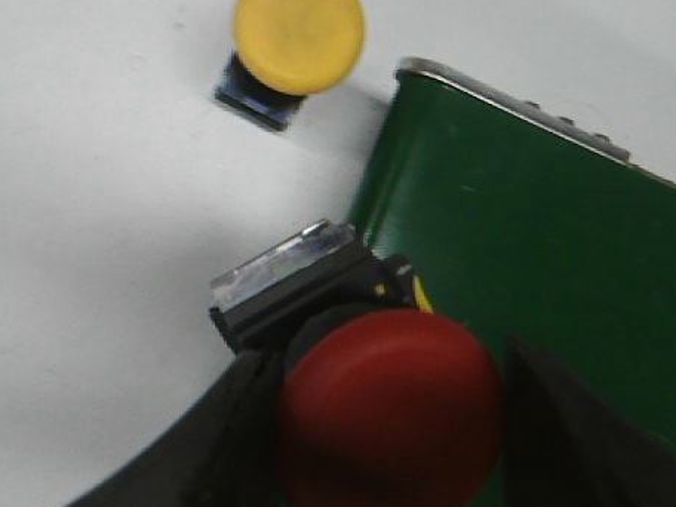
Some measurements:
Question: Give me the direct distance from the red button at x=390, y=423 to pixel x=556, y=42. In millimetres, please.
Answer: about 240 millimetres

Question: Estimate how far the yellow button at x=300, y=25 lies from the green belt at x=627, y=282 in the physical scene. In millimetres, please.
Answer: about 134 millimetres

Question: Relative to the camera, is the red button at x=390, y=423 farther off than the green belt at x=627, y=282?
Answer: no

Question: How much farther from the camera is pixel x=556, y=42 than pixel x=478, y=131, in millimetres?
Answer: about 80 millimetres

